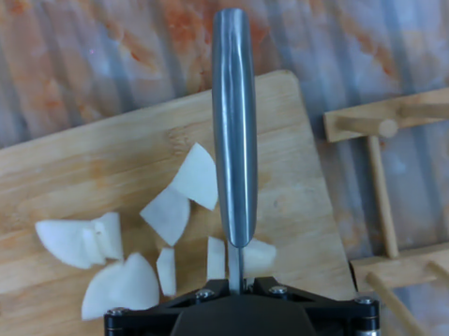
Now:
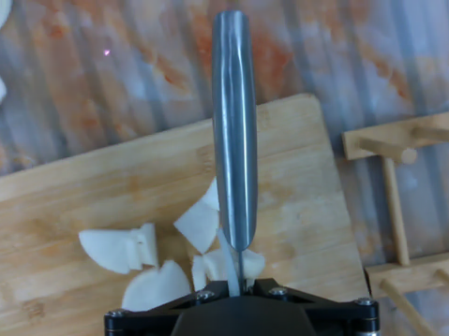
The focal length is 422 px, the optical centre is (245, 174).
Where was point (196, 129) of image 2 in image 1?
[164, 109]
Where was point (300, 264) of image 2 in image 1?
[279, 256]
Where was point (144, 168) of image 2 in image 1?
[108, 151]
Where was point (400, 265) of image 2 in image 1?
[389, 257]
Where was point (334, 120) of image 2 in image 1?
[314, 99]
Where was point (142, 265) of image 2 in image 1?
[106, 258]
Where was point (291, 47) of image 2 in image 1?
[267, 20]
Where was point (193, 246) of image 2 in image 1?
[161, 238]
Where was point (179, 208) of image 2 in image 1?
[145, 195]
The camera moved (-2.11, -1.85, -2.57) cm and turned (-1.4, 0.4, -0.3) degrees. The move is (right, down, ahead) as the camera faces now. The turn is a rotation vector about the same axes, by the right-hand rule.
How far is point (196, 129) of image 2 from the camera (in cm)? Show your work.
Match in image 1: (164, 109)
Lens distortion: small
Without the rotation = (164, 109) rotated by (1.4, -0.4, 0.3) degrees = (161, 98)
Disparity in x = 161 - 196 = -35 px
Pixels from centre = 161 - 245 = -84 px
Depth = (focal length × move right - pixels from centre × move ahead) / disparity = (422 × (-2.11) - (-84) × (-2.57)) / (-35) = (-890.42 - 215.88) / (-35) = -1106.3 / (-35) = 31.6 cm
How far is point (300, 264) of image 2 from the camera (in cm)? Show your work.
Match in image 1: (279, 256)
Lens distortion: small
Without the rotation = (279, 256) rotated by (1.4, -0.4, 0.3) degrees = (275, 245)
Disparity in x = 275 - 300 = -25 px
Pixels from centre = 275 - 245 = 30 px
Depth = (focal length × move right - pixels from centre × move ahead) / disparity = (422 × (-2.11) - 30 × (-2.57)) / (-25) = (-890.42 - (-77.1)) / (-25) = -813.32 / (-25) = 32.5 cm
